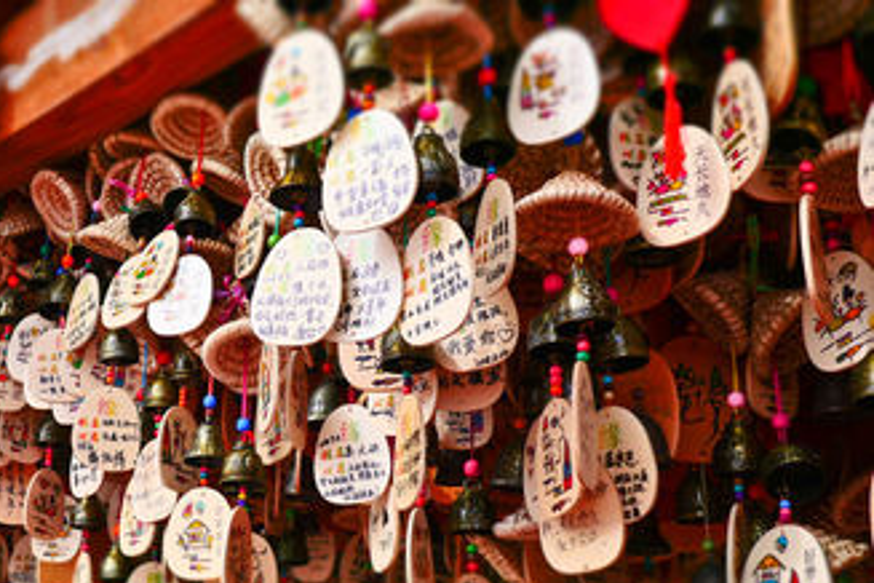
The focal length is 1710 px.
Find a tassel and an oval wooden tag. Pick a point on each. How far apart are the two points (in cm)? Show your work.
Tassel: at (672, 124), depth ≈ 86.4 cm
Oval wooden tag: at (437, 282), depth ≈ 91.0 cm
Difference in the image plane ≈ 13.6 cm
Depth difference = 91.0 − 86.4 = 4.6 cm
Total distance = √(difference in the image plane² + depth difference²) = √(13.6² + 4.6²) = 14.4 cm
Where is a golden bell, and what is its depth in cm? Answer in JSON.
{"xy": [800, 127], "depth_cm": 91.0}
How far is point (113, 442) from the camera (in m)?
1.135
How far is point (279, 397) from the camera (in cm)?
100.7
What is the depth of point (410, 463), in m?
0.984
